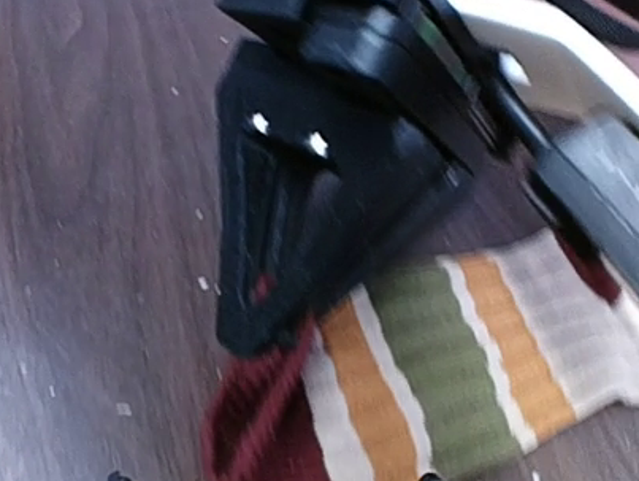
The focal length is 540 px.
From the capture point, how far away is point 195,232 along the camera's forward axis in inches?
7.34

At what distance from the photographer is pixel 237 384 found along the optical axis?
146 millimetres

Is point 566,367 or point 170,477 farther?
point 566,367

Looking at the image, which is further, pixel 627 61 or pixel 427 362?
pixel 627 61

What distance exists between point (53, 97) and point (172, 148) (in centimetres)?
6.4

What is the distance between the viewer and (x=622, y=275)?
92 millimetres

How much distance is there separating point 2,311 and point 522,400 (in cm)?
17.7

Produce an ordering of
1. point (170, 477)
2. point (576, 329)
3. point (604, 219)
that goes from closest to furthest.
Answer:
point (604, 219), point (170, 477), point (576, 329)

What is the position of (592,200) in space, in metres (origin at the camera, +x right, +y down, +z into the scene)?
(0.053, -0.007, 0.095)

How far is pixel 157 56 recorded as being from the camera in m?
0.239

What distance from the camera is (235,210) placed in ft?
0.487

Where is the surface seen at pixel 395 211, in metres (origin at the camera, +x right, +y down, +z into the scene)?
(0.019, -0.007, 0.133)

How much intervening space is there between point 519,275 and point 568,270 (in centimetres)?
2.7

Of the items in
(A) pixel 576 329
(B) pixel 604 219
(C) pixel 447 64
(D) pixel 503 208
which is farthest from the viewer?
(D) pixel 503 208

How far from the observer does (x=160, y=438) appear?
14.3 cm

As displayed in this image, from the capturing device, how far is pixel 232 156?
0.480ft

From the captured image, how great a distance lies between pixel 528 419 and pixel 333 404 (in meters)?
0.070

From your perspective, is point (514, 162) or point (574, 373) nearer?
point (574, 373)

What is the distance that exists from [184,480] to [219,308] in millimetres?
51

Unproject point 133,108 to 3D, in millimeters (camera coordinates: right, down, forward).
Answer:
(-79, -56, 216)

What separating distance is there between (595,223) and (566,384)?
110mm

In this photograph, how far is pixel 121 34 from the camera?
0.245 m

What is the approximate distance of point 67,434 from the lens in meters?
0.136
